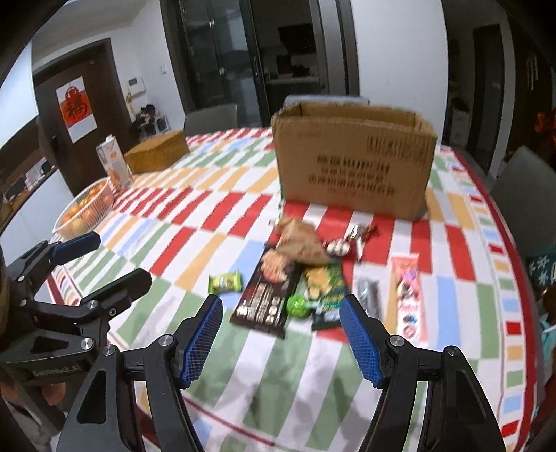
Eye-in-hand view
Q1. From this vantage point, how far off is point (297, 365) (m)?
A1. 0.187 m

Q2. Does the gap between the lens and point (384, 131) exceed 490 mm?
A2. No

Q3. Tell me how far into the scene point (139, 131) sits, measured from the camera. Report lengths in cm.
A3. 171.5 cm

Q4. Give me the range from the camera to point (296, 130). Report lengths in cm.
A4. 27.0 cm

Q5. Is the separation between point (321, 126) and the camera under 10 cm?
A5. No

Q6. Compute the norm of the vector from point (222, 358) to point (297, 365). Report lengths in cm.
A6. 8.1 cm

